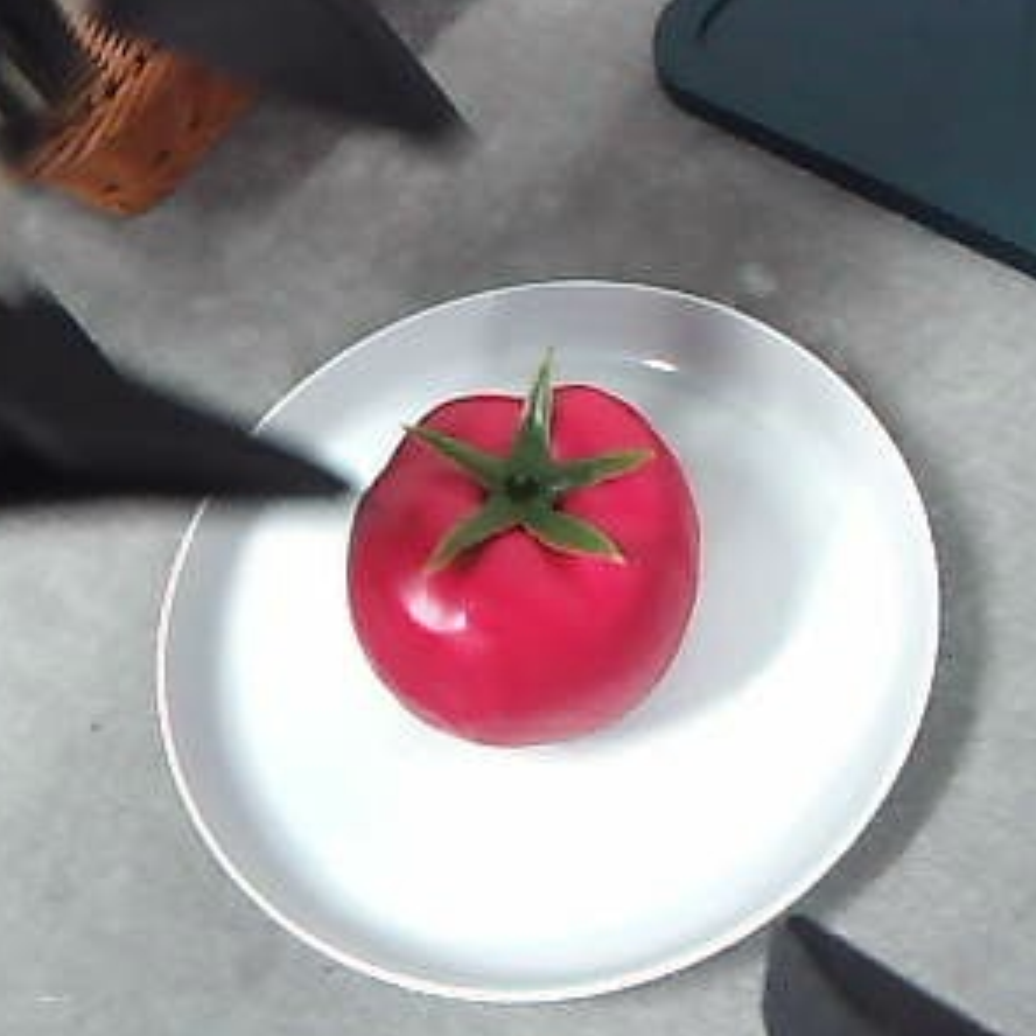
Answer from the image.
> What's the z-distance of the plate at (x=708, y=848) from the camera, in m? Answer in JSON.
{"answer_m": 0.349}
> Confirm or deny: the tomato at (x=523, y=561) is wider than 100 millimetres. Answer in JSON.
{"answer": false}
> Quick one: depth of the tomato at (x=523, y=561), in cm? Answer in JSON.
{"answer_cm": 32.6}
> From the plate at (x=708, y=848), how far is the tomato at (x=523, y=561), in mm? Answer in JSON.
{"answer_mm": 80}
